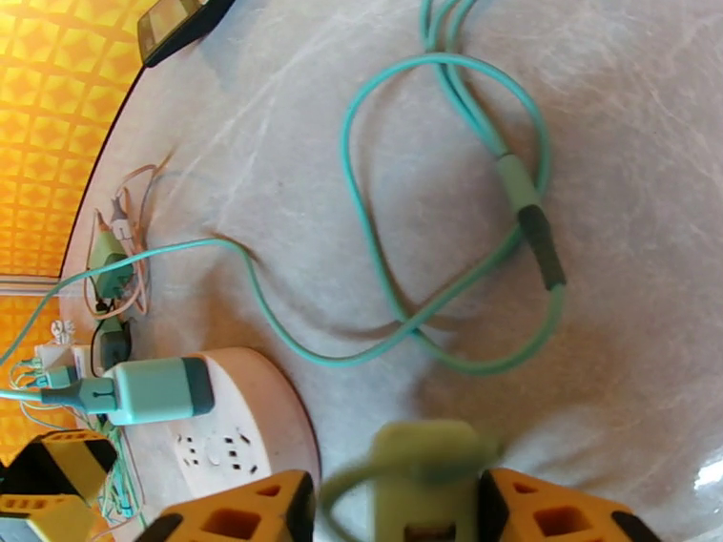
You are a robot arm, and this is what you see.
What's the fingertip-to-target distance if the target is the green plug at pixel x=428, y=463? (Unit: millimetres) 8
